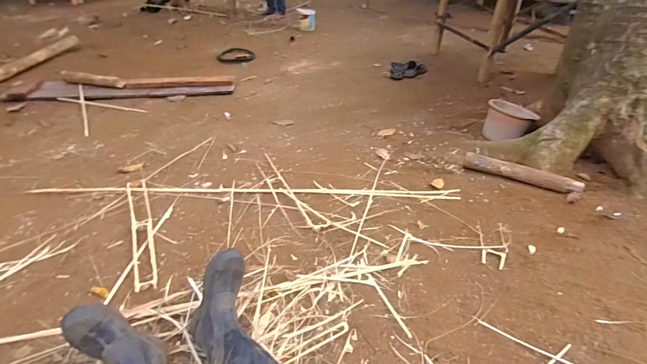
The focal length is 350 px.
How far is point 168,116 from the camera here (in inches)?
83.82

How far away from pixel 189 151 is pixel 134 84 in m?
1.033

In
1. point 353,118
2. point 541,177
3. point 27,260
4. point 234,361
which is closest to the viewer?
point 234,361

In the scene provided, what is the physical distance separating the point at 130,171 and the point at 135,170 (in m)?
0.022

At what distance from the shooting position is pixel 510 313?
98.3cm

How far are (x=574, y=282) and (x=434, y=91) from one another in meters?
1.680

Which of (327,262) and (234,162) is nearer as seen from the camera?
(327,262)

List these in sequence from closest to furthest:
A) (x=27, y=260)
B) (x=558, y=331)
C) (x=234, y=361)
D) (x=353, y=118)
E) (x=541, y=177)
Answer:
(x=234, y=361) < (x=558, y=331) < (x=27, y=260) < (x=541, y=177) < (x=353, y=118)

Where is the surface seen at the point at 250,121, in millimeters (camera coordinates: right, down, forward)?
(-435, -360, 2077)

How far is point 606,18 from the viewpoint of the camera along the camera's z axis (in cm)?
151.6

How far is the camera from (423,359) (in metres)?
0.875

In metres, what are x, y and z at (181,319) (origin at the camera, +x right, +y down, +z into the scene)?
(-0.394, 0.381, 0.961)

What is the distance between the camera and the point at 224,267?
86.6cm

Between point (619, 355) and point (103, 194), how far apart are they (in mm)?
1804

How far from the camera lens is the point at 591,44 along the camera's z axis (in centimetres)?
157.9

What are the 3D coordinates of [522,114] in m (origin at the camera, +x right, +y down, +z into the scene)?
(1.095, -0.371, 1.906)

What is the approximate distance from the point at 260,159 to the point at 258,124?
17.05 inches

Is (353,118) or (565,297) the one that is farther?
(353,118)

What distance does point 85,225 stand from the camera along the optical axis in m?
1.296

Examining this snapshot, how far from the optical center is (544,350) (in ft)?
2.908

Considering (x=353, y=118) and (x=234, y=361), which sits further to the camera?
(x=353, y=118)

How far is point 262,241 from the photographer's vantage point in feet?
4.079

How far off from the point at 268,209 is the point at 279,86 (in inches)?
52.52
